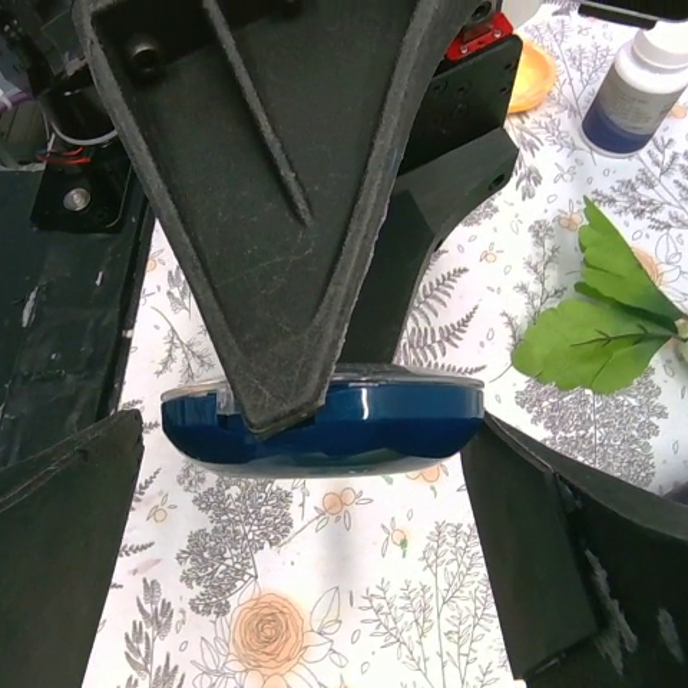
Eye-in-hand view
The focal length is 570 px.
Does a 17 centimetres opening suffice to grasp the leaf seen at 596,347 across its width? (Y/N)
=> Y
